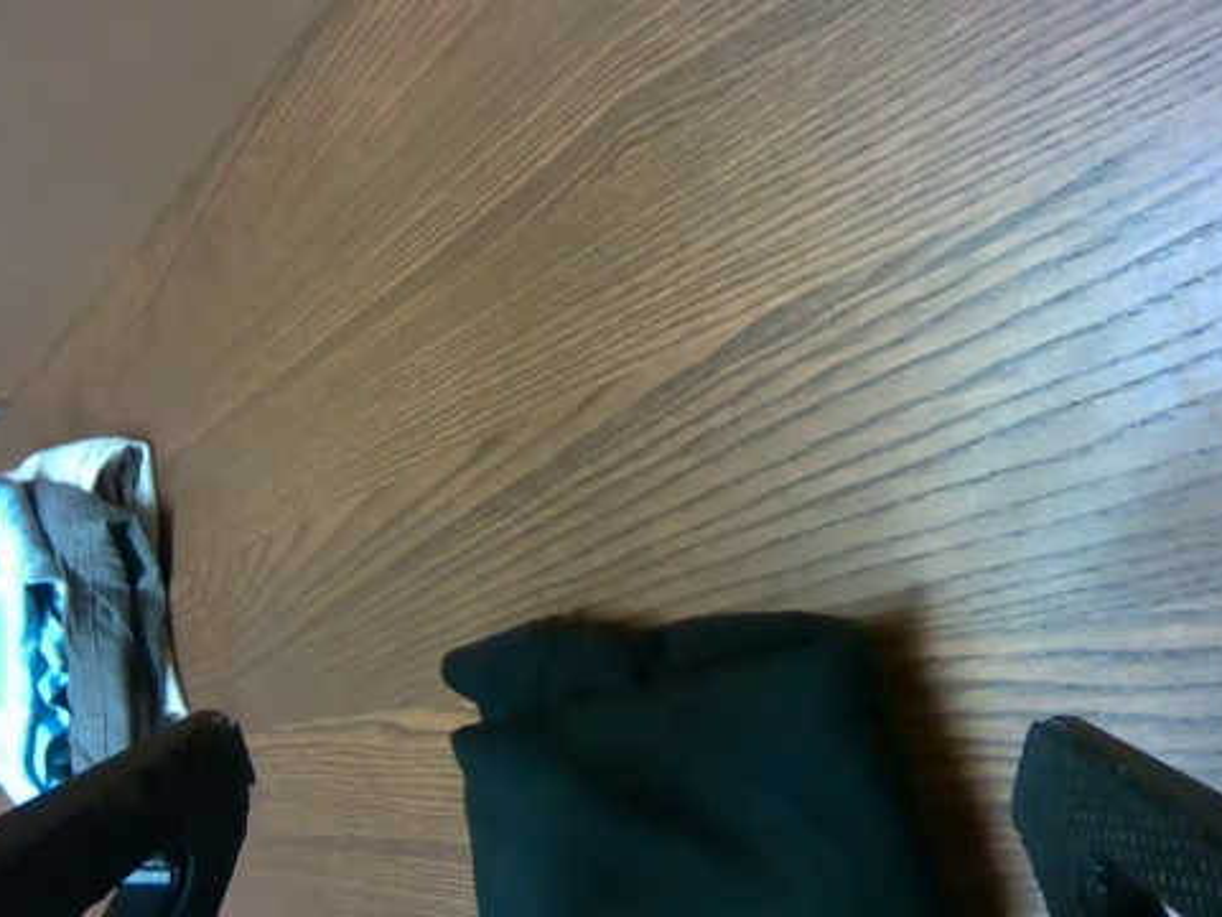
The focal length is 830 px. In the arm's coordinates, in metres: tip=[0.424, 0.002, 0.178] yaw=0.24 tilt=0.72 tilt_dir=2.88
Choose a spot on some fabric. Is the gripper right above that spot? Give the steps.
Fabric: pixel (681, 762)
Where the gripper would land: (1025, 524)
Offset right in the picture: about -0.092 m
Offset up in the picture: about -0.084 m
Picture right, in the arm's axes = (cos(yaw), sin(yaw)) = (cos(0.24), sin(0.24)) = (0.971, 0.238)
Picture up, in the arm's axes = (-sin(yaw), cos(yaw)) = (-0.238, 0.971)
Move = offset right * picture right + offset up * picture up = -0.092 * (0.971, 0.238) + (-0.084) * (-0.238, 0.971) = (-0.069, -0.103) m
Goal = tip + move = (0.424, 0.002) + (-0.069, -0.103) = (0.355, -0.101) m
Length of the move = sqrt((-0.069)^2 + (-0.103)^2) = 0.124 m
Lined up (within 0.02 m)? 0.124 >= 0.02, so no
